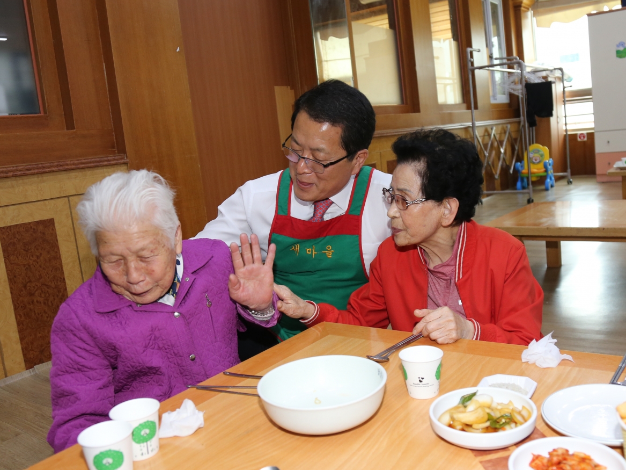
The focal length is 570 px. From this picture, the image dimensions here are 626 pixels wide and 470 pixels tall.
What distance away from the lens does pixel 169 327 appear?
144 centimetres

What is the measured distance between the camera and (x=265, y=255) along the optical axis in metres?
2.21

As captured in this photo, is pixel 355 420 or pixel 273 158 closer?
pixel 355 420

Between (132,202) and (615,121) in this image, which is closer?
(132,202)

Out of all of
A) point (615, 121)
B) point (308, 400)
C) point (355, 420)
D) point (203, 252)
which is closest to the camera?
point (355, 420)

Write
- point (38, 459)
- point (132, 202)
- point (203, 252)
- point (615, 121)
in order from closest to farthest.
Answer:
point (132, 202) → point (203, 252) → point (38, 459) → point (615, 121)

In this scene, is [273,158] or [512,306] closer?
[512,306]

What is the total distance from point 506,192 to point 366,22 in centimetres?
309

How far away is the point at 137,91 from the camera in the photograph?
351cm

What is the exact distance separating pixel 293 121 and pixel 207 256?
0.68 metres

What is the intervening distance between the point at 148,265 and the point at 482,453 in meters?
0.88

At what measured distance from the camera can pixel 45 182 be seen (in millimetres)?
3187

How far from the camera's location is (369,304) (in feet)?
5.98

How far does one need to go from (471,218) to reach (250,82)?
3.25 m

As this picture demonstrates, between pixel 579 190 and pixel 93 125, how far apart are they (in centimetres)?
661

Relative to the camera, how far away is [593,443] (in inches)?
30.8

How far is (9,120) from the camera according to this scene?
10.3 feet

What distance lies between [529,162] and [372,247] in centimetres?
662

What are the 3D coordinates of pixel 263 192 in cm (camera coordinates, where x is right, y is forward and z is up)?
(-18, 212, 16)

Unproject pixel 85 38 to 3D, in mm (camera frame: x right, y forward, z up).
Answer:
(-1328, 3349, 1148)

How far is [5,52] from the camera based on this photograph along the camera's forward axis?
3.13 m

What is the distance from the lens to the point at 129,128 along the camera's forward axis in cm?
348

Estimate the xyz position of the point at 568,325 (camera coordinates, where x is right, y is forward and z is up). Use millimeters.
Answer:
(1508, 3276, -535)
